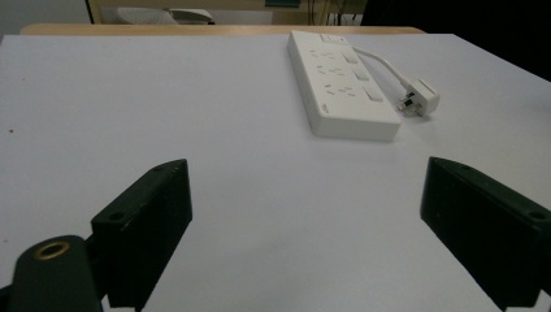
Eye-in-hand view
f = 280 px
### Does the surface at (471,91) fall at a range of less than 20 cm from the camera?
No.

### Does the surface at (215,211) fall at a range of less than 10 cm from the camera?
No.

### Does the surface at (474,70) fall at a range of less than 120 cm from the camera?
Yes.

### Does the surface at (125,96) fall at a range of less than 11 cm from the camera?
No.

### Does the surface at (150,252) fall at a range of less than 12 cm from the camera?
Yes.

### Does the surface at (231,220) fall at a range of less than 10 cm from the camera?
No.

